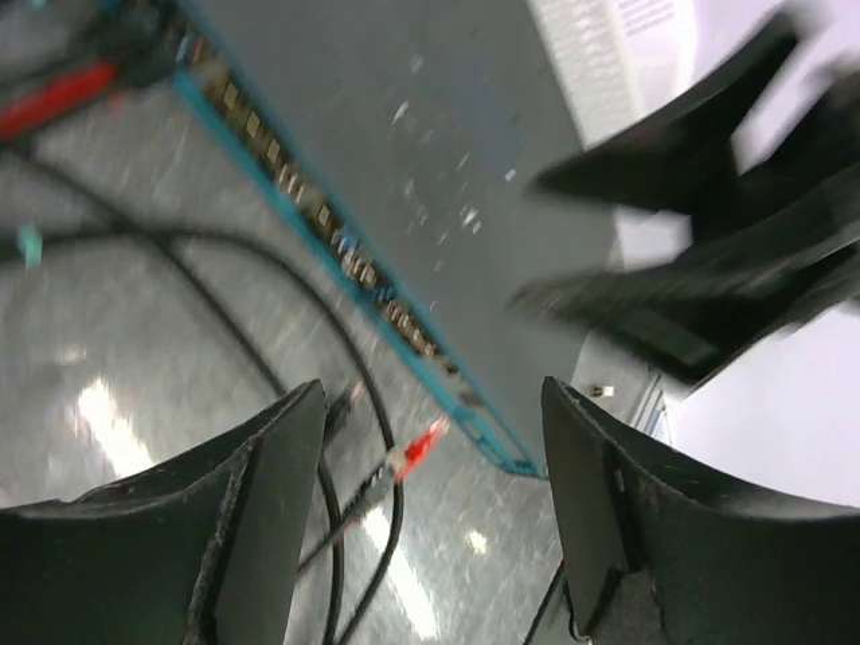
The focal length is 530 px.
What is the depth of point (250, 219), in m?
0.263
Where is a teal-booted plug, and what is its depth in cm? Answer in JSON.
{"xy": [28, 241], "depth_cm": 18.8}
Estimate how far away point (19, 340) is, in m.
0.187
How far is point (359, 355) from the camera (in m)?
0.313
